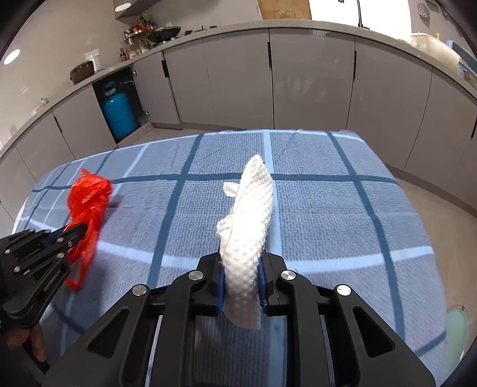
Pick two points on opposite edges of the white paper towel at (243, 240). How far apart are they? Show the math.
Actual size ≈ 2.7 cm
Edge pixels: (219, 238), (264, 243)
Size in pixels = √((264 - 219)² + (243 - 238)²) = 45 px
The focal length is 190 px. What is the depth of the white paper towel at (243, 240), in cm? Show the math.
Depth = focal length · actual size / size in pixels = 190 · 2.7 / 45 = 11.4 cm
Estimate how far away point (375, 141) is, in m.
0.761
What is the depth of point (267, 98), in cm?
93.5
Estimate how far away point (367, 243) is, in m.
0.133
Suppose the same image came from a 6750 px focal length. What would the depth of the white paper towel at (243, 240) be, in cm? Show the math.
Depth = focal length · actual size / size in pixels = 6750 · 2.7 / 45 = 405.0 cm
